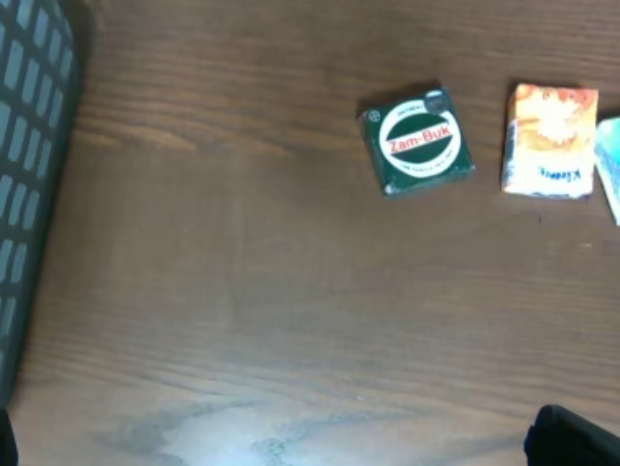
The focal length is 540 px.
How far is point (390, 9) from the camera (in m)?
0.41
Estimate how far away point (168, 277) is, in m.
0.40
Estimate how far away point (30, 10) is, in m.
0.30
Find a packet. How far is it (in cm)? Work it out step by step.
Pixel: (548, 165)
Endpoints: (546, 197), (555, 87)
Size in pixels = √((555 − 546)² + (197 − 87)²) = 110 px
True size ≈ 7.8 cm
Distance = focal length × true size ÷ size in pixels = 540 × 7.8 ÷ 110 = 38.3 cm
